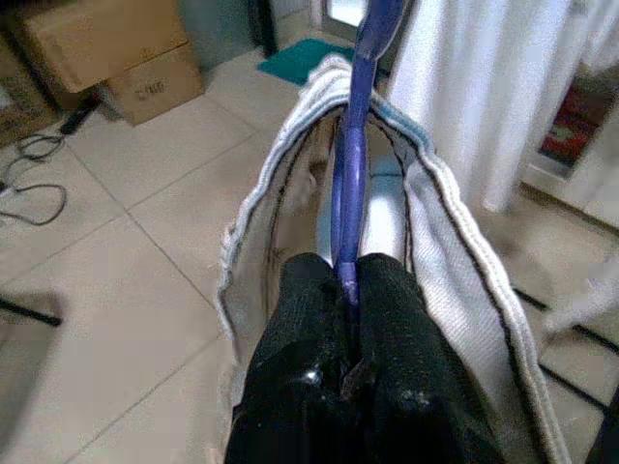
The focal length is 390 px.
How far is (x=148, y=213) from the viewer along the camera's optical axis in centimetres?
109.3

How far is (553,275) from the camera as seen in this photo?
88.8 cm

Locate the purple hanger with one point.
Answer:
(352, 184)

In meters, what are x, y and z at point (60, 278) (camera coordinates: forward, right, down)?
(0.982, -0.636, 0.131)

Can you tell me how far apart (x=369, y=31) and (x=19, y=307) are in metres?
1.079

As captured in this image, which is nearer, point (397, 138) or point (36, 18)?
point (397, 138)

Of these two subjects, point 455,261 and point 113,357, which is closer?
point 455,261

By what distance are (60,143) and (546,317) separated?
5.093 ft

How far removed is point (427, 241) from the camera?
3.93 inches

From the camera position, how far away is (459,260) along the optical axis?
0.299 ft

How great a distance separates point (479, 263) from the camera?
87mm

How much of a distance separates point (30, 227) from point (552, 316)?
1.357m

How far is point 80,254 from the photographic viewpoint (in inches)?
40.42

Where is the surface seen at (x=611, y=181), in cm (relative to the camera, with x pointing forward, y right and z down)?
(85.7, 67.4, -10.3)

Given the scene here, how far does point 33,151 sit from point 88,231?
1.669 ft

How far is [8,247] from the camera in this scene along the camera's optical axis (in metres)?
1.063

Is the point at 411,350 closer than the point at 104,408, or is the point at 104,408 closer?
the point at 411,350

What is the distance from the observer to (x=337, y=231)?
103 millimetres
